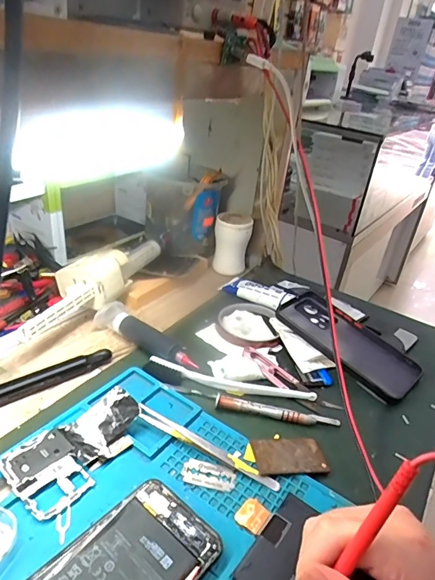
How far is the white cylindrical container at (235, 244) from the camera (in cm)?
62.7
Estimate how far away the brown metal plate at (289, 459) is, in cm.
34.9
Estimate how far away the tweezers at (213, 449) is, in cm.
34.1
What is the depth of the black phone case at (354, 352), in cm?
48.0
